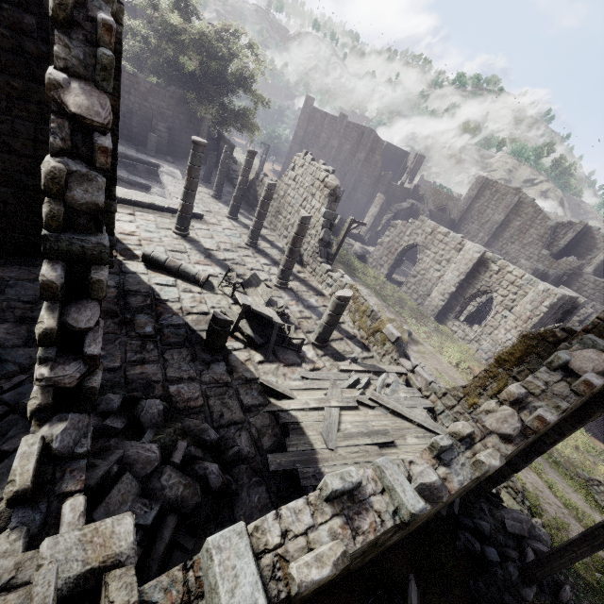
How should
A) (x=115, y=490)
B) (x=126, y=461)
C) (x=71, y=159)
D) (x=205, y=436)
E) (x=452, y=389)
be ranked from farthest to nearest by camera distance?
(x=452, y=389), (x=205, y=436), (x=126, y=461), (x=115, y=490), (x=71, y=159)

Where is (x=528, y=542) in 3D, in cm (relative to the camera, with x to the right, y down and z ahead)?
(653, 694, 873)

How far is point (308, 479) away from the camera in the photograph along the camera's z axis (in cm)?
592

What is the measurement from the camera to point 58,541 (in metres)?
2.50

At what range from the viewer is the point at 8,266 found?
804 cm

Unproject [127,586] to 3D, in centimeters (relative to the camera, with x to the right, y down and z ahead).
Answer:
(-139, 227, 241)

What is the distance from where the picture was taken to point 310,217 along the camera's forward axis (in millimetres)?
11648

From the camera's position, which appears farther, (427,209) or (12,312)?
(427,209)

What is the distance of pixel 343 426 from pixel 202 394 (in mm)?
3462

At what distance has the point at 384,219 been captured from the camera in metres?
35.0

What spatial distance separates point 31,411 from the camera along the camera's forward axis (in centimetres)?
380

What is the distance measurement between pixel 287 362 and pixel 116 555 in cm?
685

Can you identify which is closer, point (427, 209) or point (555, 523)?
point (555, 523)

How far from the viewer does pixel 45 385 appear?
3.83 metres

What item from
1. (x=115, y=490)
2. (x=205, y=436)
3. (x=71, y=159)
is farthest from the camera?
(x=205, y=436)

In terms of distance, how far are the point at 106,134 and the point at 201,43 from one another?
1022 inches

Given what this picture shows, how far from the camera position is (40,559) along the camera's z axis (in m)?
2.39

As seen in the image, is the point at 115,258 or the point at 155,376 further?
the point at 115,258

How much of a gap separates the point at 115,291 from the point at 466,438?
9.35 meters

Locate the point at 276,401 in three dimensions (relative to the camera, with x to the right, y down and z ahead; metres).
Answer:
(-0.65, 2.58, 7.82)

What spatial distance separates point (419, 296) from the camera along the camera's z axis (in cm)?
2380

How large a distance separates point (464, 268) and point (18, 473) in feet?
75.2

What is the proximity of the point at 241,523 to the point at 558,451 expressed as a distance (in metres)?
17.3
